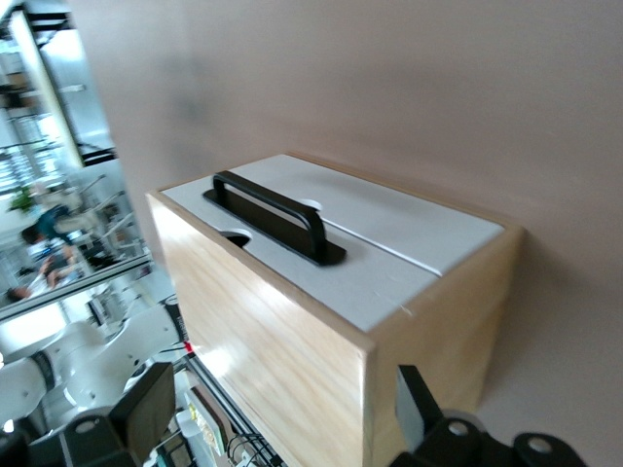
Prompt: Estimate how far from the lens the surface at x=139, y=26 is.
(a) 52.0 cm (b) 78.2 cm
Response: b

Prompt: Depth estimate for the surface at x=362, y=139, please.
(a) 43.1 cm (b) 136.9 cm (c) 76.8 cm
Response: a

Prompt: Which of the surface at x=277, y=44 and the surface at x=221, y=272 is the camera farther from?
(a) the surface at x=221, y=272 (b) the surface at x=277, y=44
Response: b

